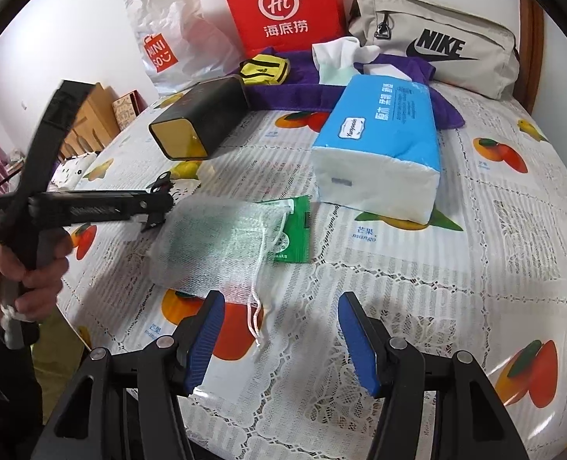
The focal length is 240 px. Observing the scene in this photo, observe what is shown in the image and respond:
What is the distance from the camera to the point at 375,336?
77 millimetres

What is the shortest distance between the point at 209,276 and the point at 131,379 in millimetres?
113

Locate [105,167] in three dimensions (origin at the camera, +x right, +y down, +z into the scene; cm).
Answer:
(-33.7, -12.1, 35.1)

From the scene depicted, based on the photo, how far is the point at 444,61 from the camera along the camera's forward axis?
0.274 meters

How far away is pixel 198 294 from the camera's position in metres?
0.163

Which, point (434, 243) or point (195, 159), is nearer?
point (434, 243)

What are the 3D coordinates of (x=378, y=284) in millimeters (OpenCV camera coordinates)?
(61, 35, 143)

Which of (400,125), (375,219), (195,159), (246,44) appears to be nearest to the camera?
(400,125)

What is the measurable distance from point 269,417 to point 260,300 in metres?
0.077

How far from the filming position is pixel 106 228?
24.0cm

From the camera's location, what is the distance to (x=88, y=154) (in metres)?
0.959

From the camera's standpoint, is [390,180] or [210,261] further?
[210,261]

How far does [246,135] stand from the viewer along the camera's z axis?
0.281 meters

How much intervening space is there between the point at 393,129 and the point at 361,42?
0.399m

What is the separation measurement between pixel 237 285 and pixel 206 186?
12.1cm

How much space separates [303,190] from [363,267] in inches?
3.44

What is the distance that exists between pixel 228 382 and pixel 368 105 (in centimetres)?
22.3

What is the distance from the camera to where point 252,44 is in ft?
1.393

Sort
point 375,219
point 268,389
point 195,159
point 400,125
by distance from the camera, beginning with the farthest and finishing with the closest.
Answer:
1. point 195,159
2. point 375,219
3. point 400,125
4. point 268,389

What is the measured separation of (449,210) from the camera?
0.533 feet

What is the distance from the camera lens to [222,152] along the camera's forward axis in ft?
0.885

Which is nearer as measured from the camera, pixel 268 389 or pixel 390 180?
pixel 268 389

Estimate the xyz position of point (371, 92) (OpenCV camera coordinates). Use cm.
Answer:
(7.9, -12.4, 18.0)
